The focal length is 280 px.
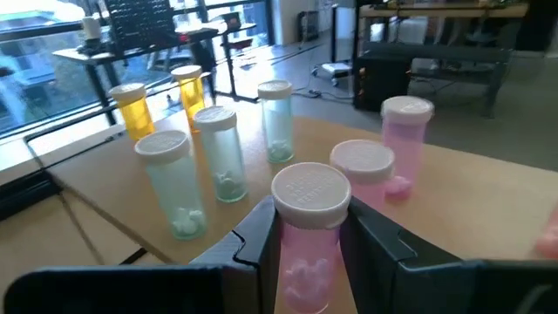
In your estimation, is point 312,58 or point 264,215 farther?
point 312,58

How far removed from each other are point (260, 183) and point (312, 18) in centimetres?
539.9

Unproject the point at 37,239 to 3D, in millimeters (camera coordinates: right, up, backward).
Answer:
(-334, -110, -376)

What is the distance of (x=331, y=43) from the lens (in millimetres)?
3549

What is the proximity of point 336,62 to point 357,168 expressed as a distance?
11.929 ft

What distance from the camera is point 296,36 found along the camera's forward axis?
502.7cm

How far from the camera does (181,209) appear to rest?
6.16 inches

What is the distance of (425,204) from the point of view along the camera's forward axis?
7.20 inches

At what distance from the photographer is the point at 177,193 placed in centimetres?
15.0

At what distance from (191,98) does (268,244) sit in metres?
0.23

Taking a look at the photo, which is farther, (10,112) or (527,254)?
(10,112)

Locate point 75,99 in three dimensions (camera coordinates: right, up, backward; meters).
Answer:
(-2.221, 0.610, -2.961)

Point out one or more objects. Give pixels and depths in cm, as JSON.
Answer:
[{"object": "upright pink bottle", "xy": [310, 235], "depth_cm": 8.9}]

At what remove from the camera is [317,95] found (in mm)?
2982

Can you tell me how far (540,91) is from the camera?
282.9 cm

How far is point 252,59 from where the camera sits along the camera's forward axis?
427.6cm

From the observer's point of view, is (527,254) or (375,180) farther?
(527,254)

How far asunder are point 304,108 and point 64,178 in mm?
2557
